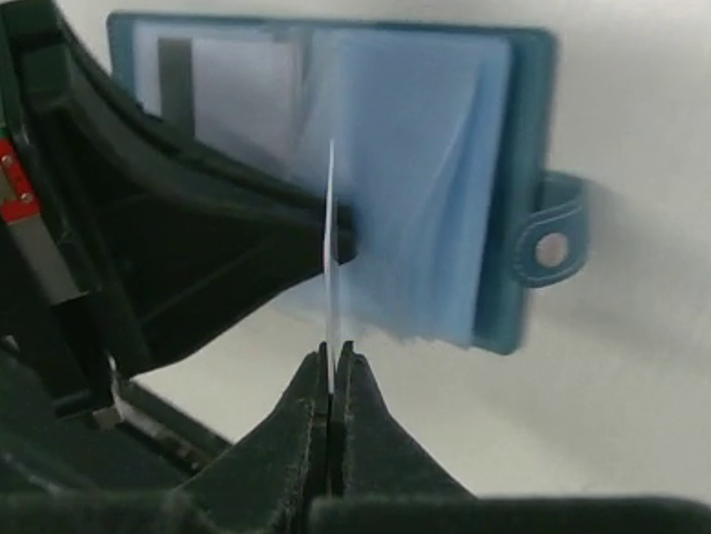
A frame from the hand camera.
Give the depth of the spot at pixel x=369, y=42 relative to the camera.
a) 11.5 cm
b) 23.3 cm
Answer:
b
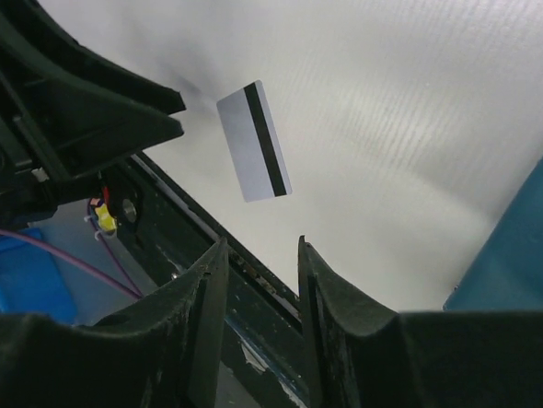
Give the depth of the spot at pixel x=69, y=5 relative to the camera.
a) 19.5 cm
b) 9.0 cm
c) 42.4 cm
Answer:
c
